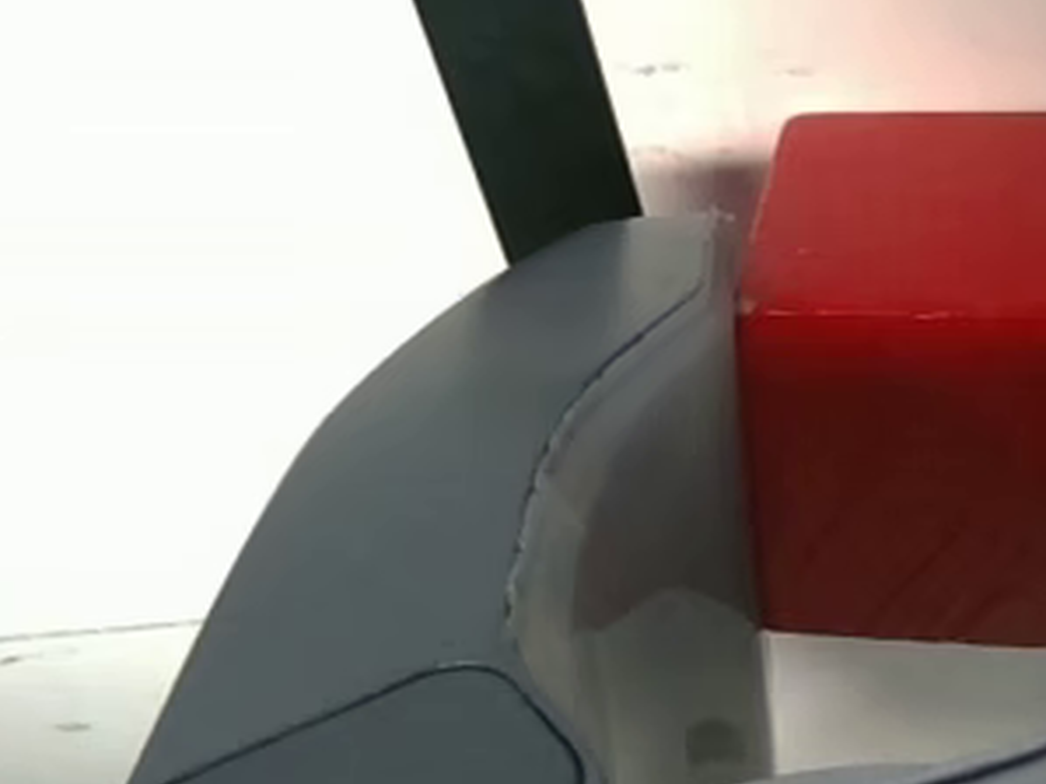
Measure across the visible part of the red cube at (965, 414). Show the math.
Real size ≈ 5.4 cm
Edge pixels: (965, 117), (965, 642)
Apparent size = 642 - 117 = 525 px
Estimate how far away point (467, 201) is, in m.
0.16
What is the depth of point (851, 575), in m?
0.13
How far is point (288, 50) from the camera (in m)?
0.15
